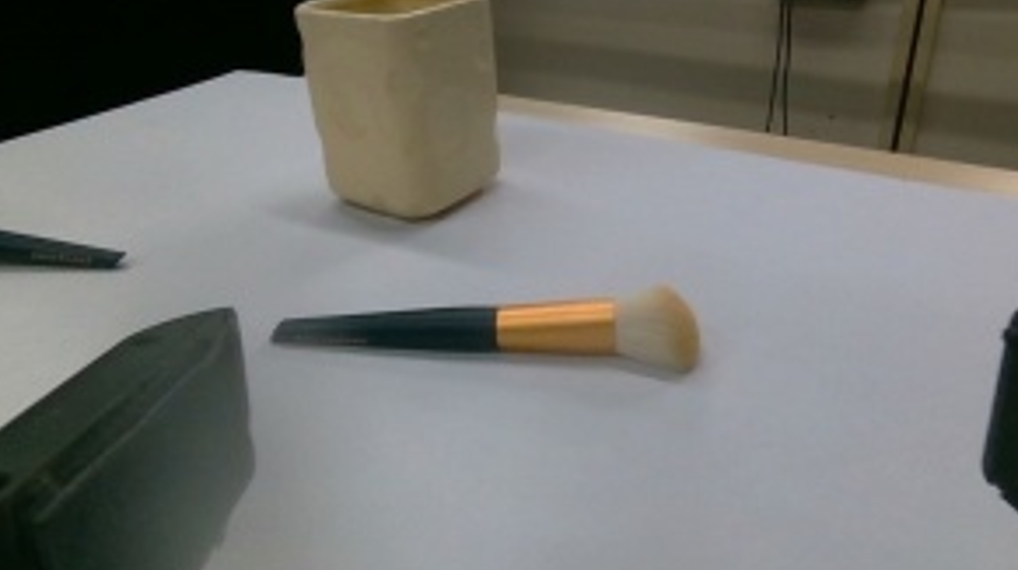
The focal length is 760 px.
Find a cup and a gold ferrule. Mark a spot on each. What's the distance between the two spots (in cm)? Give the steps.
Cup: at (397, 36), depth ≈ 35.7 cm
Gold ferrule: at (568, 326), depth ≈ 29.4 cm
Difference in the image plane ≈ 15.5 cm
Depth difference = 35.7 - 29.4 = 6.3 cm
Total distance = √(difference in the image plane² + depth difference²) = √(15.5² + 6.3²) = 16.7 cm
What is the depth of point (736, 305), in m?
0.33
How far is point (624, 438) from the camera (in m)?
0.26
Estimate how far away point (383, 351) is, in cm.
30.8
